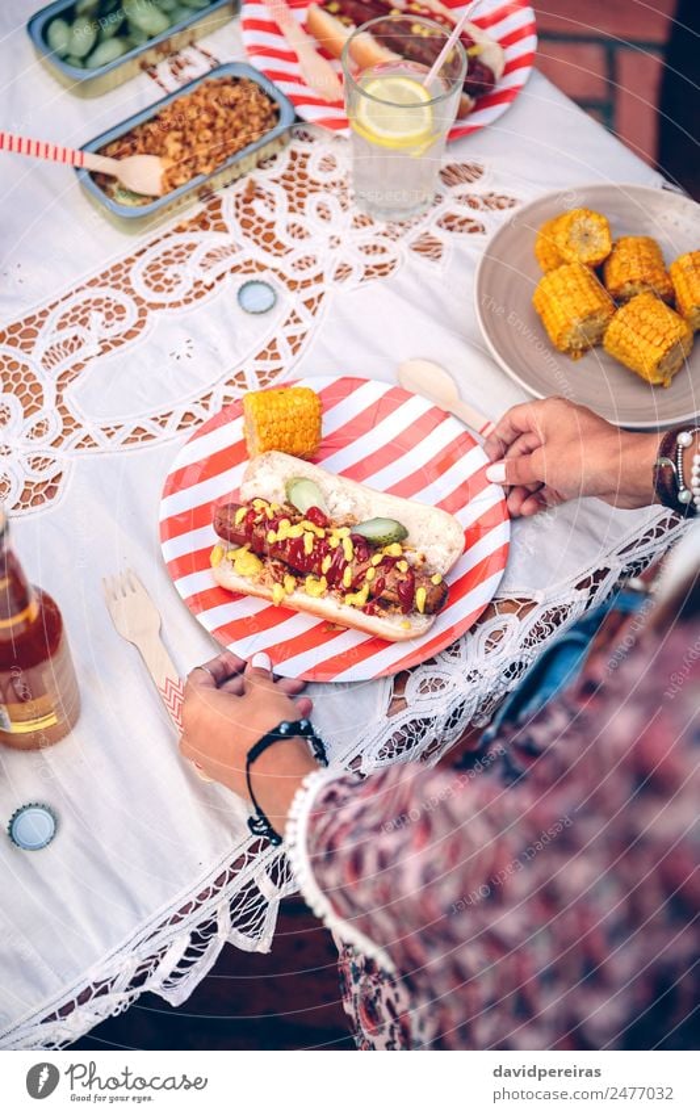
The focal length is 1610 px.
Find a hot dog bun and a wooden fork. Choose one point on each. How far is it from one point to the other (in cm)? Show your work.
Hot dog bun: pixel (346, 510), depth ~ 106.3 cm
Wooden fork: pixel (145, 636), depth ~ 103.1 cm
Offset in the image plane ~ 15.2 cm
Depth offset = 106.3 - 103.1 = 3.2 cm
Straight-line distance = sqrt(offset in the image plane**2 + depth offset**2) = sqrt(15.2**2 + 3.2**2) = 15.5 cm
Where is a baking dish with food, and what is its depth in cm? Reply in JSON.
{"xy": [200, 183], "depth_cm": 116.7}
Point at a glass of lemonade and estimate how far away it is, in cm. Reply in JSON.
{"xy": [398, 112], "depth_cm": 115.2}
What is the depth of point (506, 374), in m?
1.141
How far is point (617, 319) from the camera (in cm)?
110.7
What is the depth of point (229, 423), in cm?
109.0
